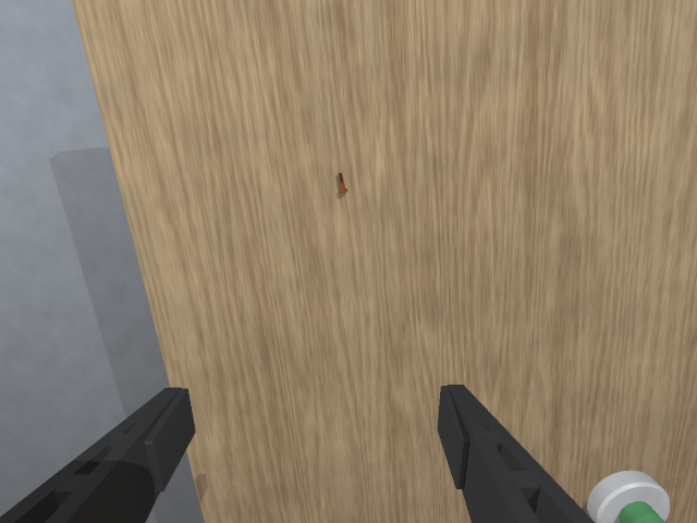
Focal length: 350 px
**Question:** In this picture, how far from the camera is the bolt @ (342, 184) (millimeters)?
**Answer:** 329 mm

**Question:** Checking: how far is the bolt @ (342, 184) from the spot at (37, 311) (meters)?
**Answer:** 1.099 m

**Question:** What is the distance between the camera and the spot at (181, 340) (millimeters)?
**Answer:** 368 mm

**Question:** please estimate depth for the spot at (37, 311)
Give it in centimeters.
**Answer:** 98.0 cm

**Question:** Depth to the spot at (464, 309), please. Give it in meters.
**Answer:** 0.371 m

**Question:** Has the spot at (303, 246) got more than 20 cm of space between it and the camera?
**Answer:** yep

